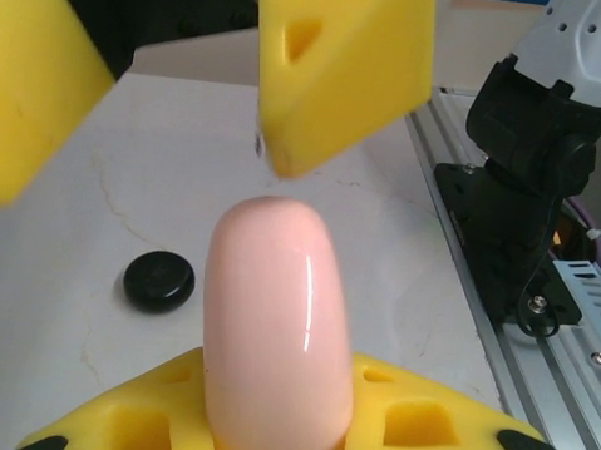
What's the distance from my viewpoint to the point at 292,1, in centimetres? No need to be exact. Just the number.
7
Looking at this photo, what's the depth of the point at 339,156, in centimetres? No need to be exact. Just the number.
52
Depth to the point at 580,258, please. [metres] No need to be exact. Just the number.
0.45
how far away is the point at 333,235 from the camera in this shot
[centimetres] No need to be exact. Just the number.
42
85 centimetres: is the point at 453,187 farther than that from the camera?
no
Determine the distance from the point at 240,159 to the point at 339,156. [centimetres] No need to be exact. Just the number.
11
